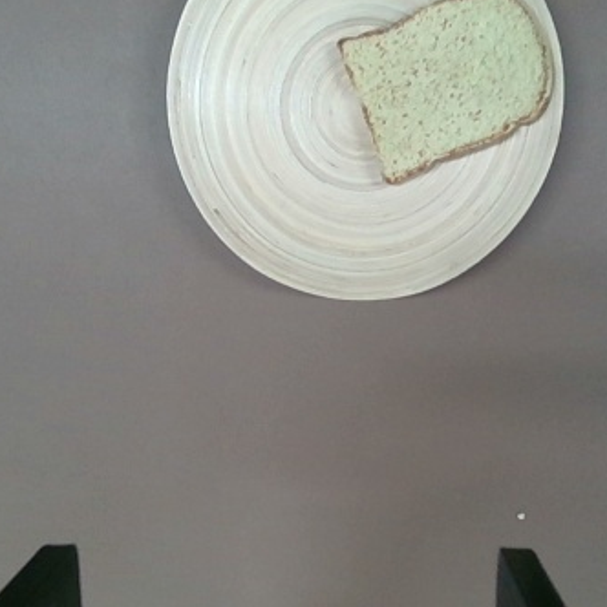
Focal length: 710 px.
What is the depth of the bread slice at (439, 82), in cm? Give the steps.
Real size ≈ 14.6 cm
Opposite edges: (365, 113), (545, 38)
Size in pixels = √((545 − 365)² + (113 − 38)²) = 195 px
Distance from the camera = focal length × real size ÷ size in pixels = 710 × 14.6 ÷ 195 = 53.2 cm
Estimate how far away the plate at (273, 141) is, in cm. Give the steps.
Real size ≈ 31.0 cm
Opposite edges: (167, 94), (562, 94)
Size in pixels = 562 − 167 = 395 px
Distance from the camera = focal length × real size ÷ size in pixels = 710 × 31.0 ÷ 395 = 55.7 cm
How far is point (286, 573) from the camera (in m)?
0.668
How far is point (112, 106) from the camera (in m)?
0.591
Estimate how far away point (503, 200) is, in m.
0.564
